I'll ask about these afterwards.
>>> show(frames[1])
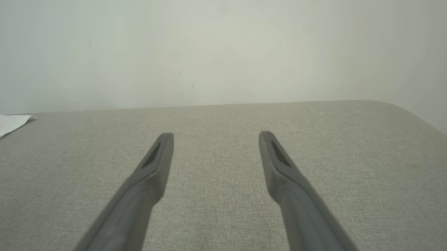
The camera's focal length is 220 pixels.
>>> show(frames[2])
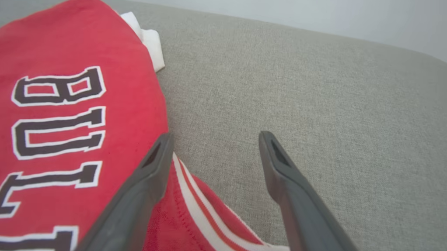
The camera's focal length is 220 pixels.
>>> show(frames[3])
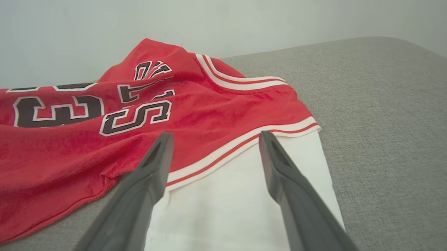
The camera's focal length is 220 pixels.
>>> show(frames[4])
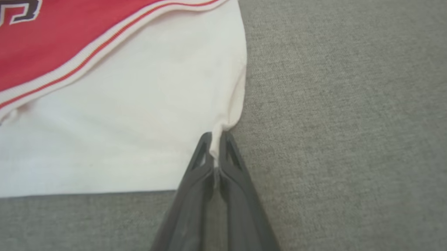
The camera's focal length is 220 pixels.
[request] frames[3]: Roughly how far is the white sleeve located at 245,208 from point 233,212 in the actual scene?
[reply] approx. 10 mm
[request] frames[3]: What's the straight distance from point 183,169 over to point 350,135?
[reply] approx. 160 mm
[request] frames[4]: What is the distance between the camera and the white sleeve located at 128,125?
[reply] approx. 112 mm
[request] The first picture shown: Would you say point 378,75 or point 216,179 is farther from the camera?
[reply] point 378,75
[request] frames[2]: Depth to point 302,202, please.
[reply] approx. 71 mm
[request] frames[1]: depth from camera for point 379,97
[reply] approx. 606 mm
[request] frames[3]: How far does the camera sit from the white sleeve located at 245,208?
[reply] approx. 160 mm
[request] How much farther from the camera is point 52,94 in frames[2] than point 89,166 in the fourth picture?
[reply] 35 mm
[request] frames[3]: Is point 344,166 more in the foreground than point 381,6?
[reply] yes
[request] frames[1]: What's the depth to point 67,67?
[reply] approx. 630 mm
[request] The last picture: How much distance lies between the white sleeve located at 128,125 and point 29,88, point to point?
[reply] approx. 72 mm
